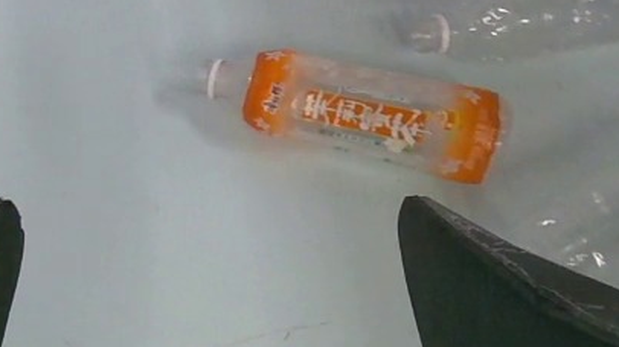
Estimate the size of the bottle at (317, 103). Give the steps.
Actual size ~ 20.6 cm
Endpoints: (205, 80), (500, 141)
Size in pixels = sqrt((500 - 205)**2 + (141 - 80)**2) = 301 px
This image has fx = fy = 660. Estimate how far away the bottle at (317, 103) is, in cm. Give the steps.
Distance = focal length * actual size / size in pixels = 660 * 20.6 / 301 = 45.2 cm
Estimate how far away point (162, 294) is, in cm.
42.7
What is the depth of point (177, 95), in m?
0.530
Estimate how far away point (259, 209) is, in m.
0.463
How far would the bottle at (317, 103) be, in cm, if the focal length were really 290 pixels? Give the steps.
Distance = focal length * actual size / size in pixels = 290 * 20.6 / 301 = 19.8 cm
